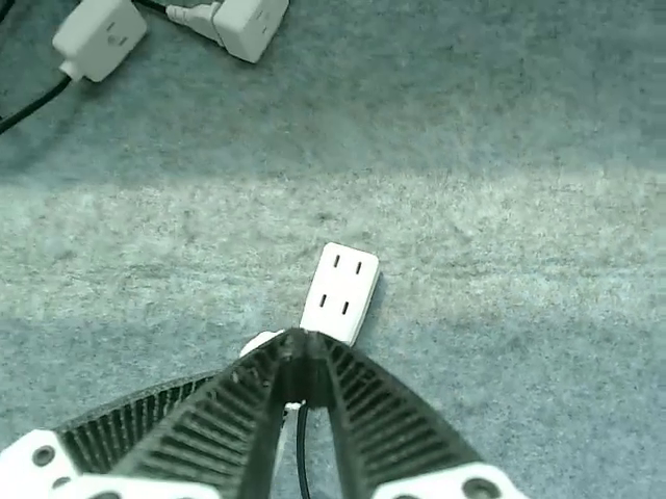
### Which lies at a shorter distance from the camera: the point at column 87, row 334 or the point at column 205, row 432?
The point at column 205, row 432, it seems.

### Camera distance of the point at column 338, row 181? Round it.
Somewhere near 27 cm.

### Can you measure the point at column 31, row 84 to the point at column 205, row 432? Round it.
Around 30 cm, point to point.

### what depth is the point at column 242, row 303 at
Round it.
The depth is 26 cm.

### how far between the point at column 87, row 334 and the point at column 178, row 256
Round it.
My estimate is 6 cm.

